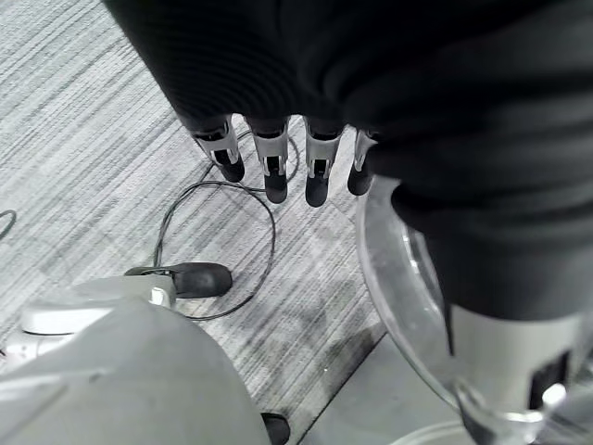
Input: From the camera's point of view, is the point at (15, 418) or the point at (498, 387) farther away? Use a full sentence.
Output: Between the point at (498, 387) and the point at (15, 418), the more distant from the lens is the point at (15, 418).
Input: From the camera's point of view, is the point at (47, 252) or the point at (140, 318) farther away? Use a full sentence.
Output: Between the point at (140, 318) and the point at (47, 252), the more distant from the lens is the point at (47, 252).
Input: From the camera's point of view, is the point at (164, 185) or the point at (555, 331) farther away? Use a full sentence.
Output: Between the point at (555, 331) and the point at (164, 185), the more distant from the lens is the point at (164, 185).
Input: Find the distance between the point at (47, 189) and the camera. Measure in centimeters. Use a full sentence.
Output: The point at (47, 189) sits 47.6 centimeters from the camera.
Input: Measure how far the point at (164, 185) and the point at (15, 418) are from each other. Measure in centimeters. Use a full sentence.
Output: Measured point to point, the point at (164, 185) and the point at (15, 418) are 44.8 centimeters apart.
